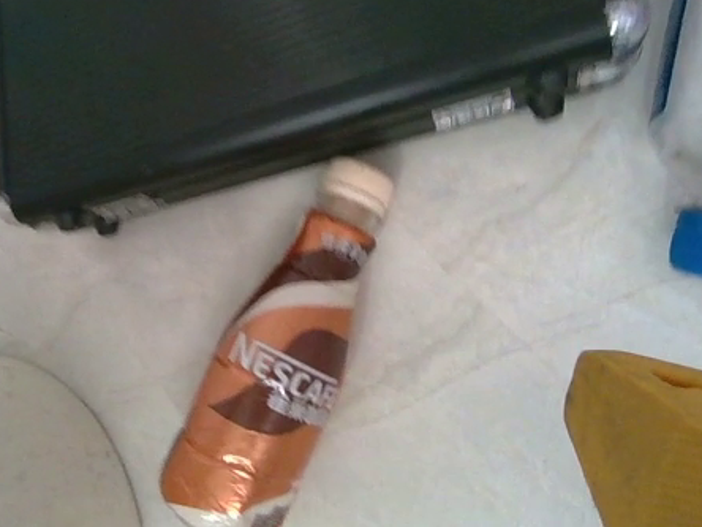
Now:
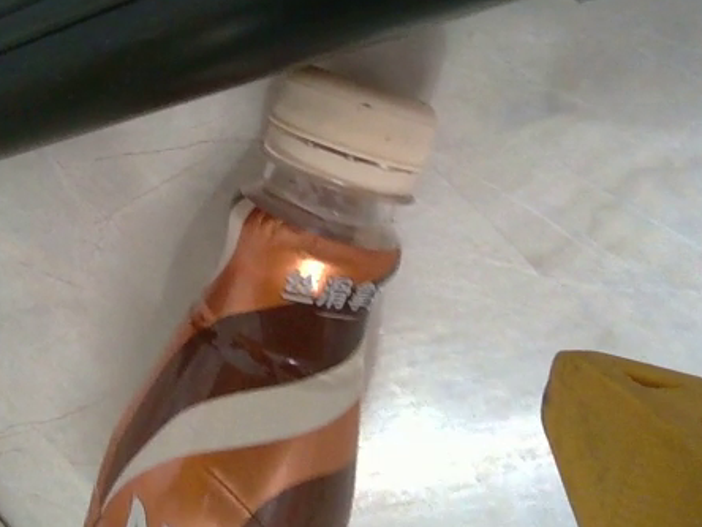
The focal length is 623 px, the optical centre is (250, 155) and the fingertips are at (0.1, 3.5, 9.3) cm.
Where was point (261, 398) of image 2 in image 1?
[310, 285]
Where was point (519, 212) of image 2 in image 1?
[436, 241]
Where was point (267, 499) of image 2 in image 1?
[306, 330]
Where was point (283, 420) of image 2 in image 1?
[318, 298]
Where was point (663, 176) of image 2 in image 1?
[498, 224]
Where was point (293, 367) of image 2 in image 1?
[325, 277]
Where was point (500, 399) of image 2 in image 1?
[427, 345]
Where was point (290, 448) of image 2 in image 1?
[319, 311]
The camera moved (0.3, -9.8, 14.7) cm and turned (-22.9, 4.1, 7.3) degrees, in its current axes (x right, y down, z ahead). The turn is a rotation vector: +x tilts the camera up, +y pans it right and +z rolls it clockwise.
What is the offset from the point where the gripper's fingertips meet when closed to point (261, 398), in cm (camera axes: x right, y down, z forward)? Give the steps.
Same point in image 1: (310, 285)
Lens distortion: small
Without the rotation = (310, 285) rotated by (22.9, -4.1, -7.3) degrees = (265, 27)
Disparity in y = 27 - 398 = -371 px
Pixels from centre = 27 - 155 = -128 px
Depth = (focal length * move down - pixels from centre * move ahead) / disparity = (623 * (-9.8) - (-128) * 14.7) / (-371) = (-6105.4 - (-1881.6)) / (-371) = -4223.8 / (-371) = 11.4 cm
Right of the camera = (x - centre x) * depth / focal length = (261 - 250) * 11.4 / 623 = 0.2 cm
Down from the camera = (y - centre y) * depth / focal length = (398 - 155) * 11.4 / 623 = 4.4 cm
Offset = (right, down, depth) - fingertips = (0.2, 4.4, 11.4) - (0.1, 3.5, 9.3) = (0.1, 0.9, 2.1) cm
Between the fingers? maybe
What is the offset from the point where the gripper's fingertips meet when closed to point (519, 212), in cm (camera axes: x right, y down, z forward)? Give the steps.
Same point in image 1: (436, 241)
Lens distortion: small
Without the rotation = (436, 241) rotated by (22.9, -4.1, -7.3) degrees = (386, -33)
Disparity in y = -33 - 212 = -245 px
Pixels from centre = -33 - 155 = -188 px
Depth = (focal length * move down - pixels from centre * move ahead) / disparity = (623 * (-9.8) - (-188) * 14.7) / (-245) = (-6105.4 - (-2763.6)) / (-245) = -3341.8 / (-245) = 13.6 cm
Right of the camera = (x - centre x) * depth / focal length = (519 - 250) * 13.6 / 623 = 5.9 cm
Down from the camera = (y - centre y) * depth / focal length = (212 - 155) * 13.6 / 623 = 1.2 cm
Offset = (right, down, depth) - fingertips = (5.9, 1.2, 13.6) - (0.1, 3.5, 9.3) = (5.8, -2.3, 4.3) cm
Between the fingers? no
